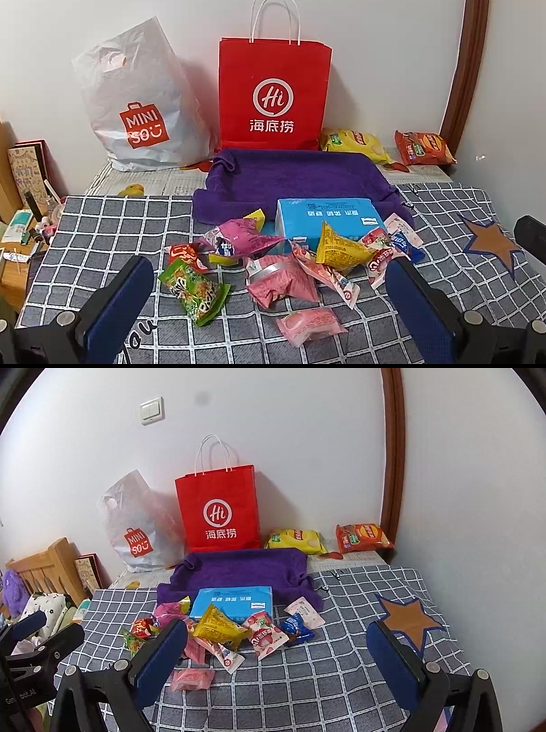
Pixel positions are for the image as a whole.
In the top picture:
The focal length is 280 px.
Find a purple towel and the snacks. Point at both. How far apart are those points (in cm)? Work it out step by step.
Purple towel: pixel (298, 172), depth ≈ 60.0 cm
Snacks: pixel (289, 263), depth ≈ 32.8 cm
Gap in the image plane ≈ 12.2 cm
Depth gap = 60.0 - 32.8 = 27.2 cm
Straight-line distance = √(gap in the image plane² + depth gap²) = √(12.2² + 27.2²) = 29.8 cm
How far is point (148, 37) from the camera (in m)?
0.411
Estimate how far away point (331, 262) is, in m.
0.311
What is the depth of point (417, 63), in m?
0.653
